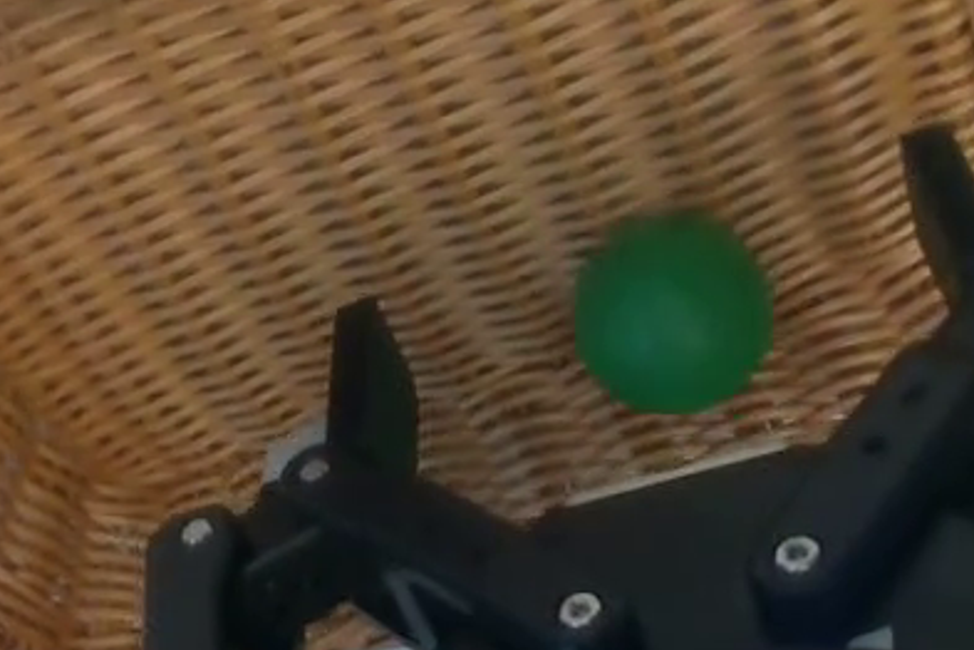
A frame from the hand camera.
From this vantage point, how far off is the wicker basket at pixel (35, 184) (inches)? Close to 13.2 inches.
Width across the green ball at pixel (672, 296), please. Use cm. I'd estimate 4.3 centimeters.
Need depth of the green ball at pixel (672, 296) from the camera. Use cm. Its depth is about 32.4 centimeters.
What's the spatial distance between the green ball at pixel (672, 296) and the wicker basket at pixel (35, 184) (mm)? About 142 millimeters.
